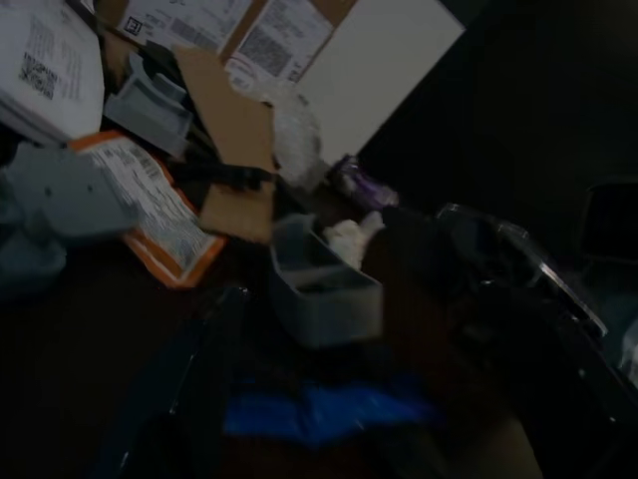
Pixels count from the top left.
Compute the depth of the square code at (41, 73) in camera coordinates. about 18.0 cm
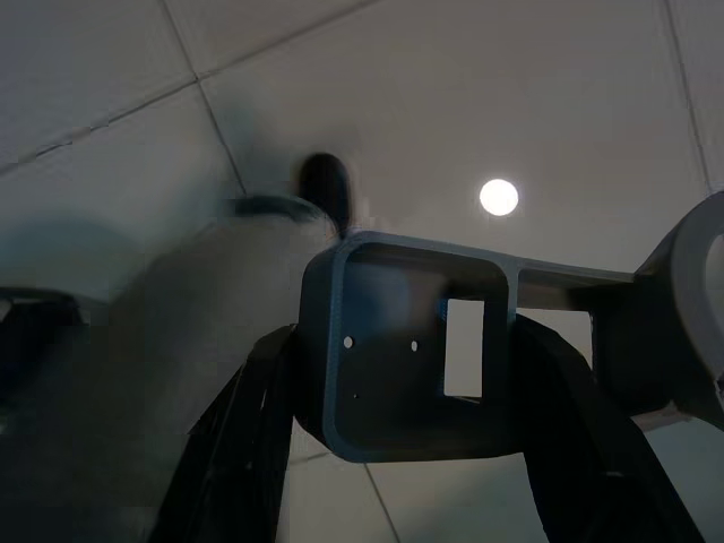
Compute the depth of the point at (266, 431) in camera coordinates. about 7.6 cm
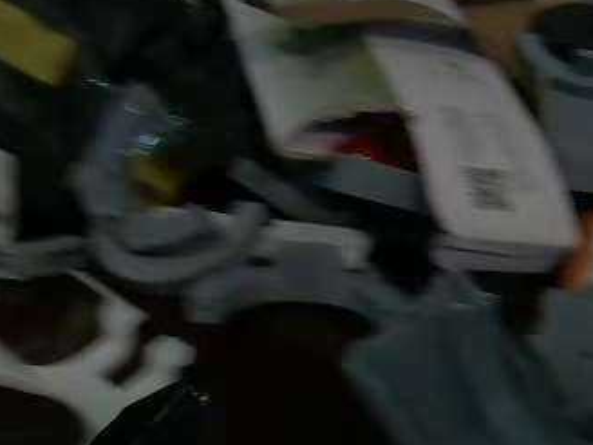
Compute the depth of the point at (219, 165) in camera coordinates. about 27.1 cm
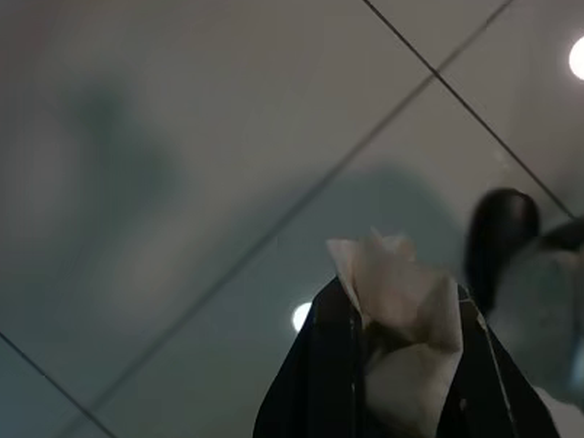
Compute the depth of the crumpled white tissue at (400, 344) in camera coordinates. about 8.8 cm
